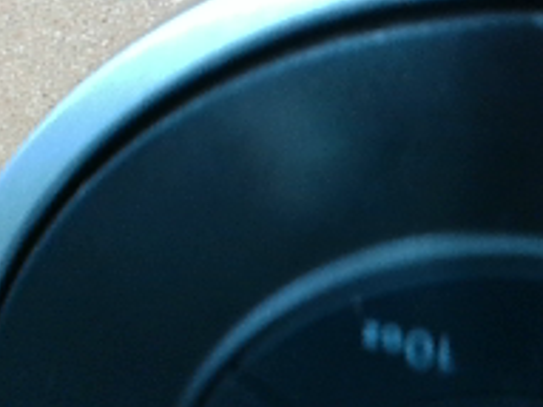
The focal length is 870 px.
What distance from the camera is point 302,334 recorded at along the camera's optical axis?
7.9cm

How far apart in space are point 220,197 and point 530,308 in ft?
0.09

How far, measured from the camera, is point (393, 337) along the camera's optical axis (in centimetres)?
7.7

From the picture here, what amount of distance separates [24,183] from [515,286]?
0.146 feet

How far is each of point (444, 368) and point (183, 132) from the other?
31 mm

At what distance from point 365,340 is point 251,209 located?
0.02m

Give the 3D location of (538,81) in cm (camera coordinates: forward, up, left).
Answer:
(6.7, 1.0, -2.1)

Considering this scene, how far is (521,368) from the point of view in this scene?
7.6 centimetres

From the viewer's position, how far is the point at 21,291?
8.4cm

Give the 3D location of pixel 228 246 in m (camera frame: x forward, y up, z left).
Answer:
(0.078, -0.004, 0.004)

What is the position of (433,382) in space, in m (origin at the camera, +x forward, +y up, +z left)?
(0.078, -0.016, -0.015)

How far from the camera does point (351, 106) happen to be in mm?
71

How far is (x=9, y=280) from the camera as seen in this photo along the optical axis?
0.278 ft

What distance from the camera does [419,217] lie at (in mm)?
73

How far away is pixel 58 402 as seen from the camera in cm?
8.8

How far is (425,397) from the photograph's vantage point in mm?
79

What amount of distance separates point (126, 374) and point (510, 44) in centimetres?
4.7
